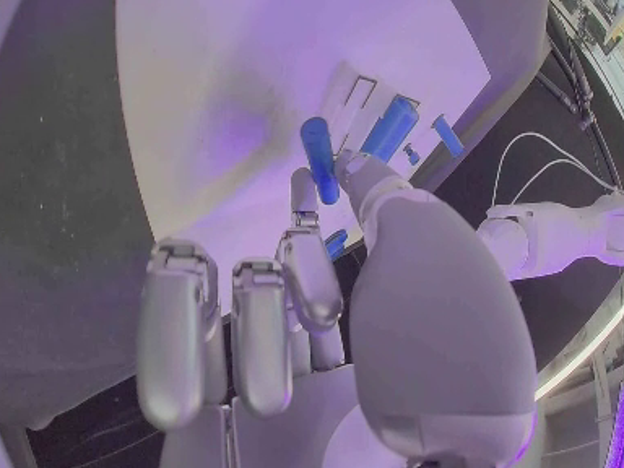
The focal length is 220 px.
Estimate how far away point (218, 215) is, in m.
0.140
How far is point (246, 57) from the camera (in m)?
0.077
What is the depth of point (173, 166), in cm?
8.9
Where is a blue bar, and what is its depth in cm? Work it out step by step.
Location: (392, 130)
Endpoints: (377, 120), (404, 139)
Span in pixels = √((404 - 377)² + (139 - 120)²) = 33 px
Real span ≈ 2.3 cm
Depth = focal length · real span / span in pixels = 220 · 2.3 / 33 = 15.3 cm
